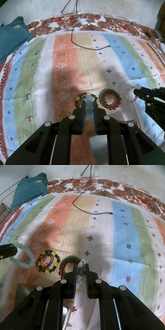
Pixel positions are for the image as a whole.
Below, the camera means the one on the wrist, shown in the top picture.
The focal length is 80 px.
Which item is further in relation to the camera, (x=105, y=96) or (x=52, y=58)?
(x=52, y=58)

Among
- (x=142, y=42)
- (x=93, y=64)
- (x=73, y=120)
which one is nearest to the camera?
(x=73, y=120)

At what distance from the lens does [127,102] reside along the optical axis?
248 mm

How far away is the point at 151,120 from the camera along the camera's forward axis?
0.663ft

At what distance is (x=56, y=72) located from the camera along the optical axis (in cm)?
29.5

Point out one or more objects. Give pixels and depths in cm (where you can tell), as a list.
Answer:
- dark red bead bracelet [111,101]
- green bangle [102,94]
- teal cushion [10,37]
- black cable [95,49]
- pale blue bead bracelet [89,101]
- striped cloth [75,63]: 32.2 cm

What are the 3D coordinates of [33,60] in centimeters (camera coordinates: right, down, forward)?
(-25.2, -11.4, 32.7)

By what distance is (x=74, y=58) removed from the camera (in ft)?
1.099

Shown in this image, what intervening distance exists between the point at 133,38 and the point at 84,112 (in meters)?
0.754

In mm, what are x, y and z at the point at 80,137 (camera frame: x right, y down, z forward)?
(-9, 163, 190)

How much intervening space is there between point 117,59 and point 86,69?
0.169 meters

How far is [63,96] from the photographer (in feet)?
0.833

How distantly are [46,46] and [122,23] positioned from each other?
766 millimetres

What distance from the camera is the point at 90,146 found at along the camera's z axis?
0.437ft

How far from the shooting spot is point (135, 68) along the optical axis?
32.5cm

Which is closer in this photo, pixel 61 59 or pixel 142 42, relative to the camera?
pixel 61 59

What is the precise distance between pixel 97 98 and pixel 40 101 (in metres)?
0.196

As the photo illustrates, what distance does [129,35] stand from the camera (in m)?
0.526
